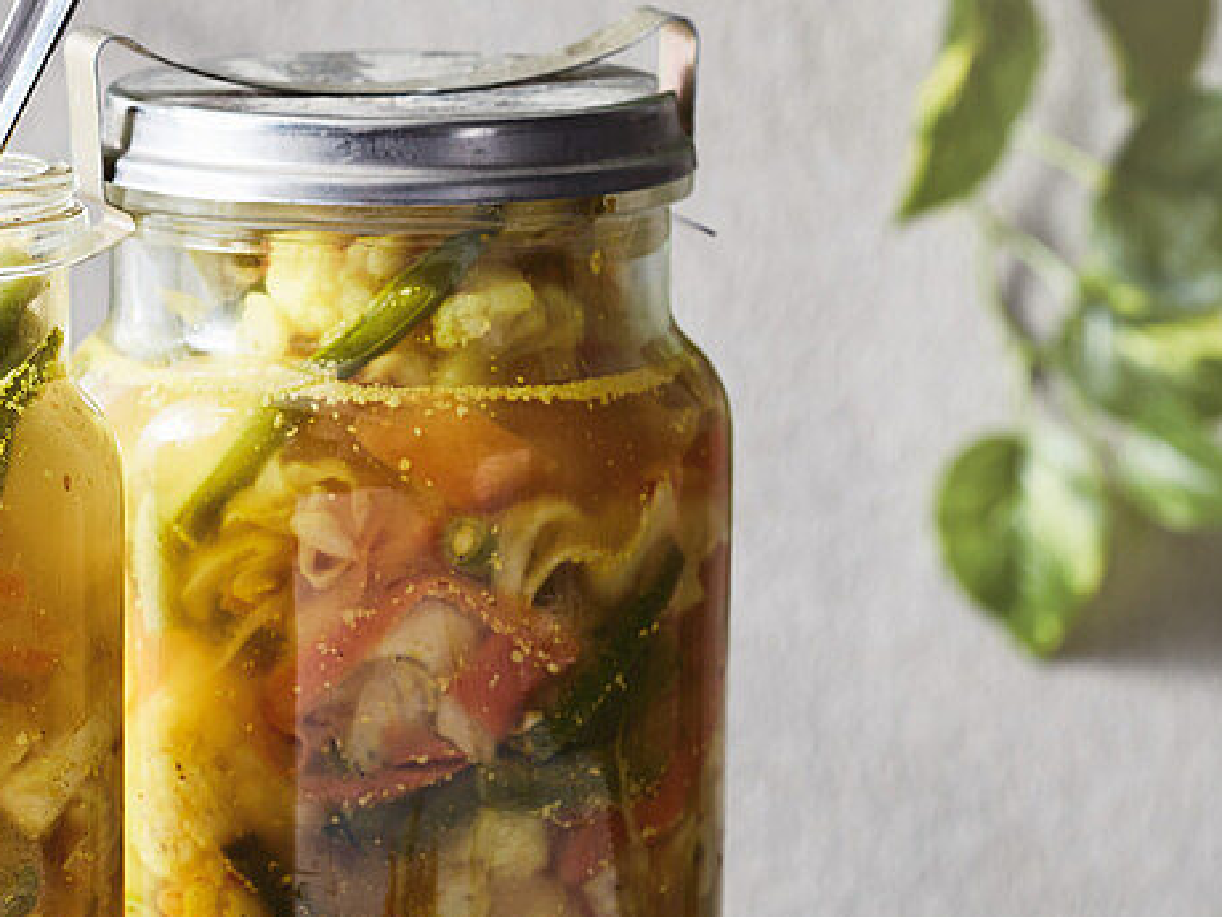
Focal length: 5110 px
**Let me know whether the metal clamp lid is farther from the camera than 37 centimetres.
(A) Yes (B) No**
A

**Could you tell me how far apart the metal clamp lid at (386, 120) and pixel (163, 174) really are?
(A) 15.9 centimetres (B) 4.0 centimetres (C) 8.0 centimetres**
B

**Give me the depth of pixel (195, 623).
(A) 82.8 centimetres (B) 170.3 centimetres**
A

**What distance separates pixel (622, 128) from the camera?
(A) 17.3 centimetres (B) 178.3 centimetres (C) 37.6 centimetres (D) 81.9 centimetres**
D

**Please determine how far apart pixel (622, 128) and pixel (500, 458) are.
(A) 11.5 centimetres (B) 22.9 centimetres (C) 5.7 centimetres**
C

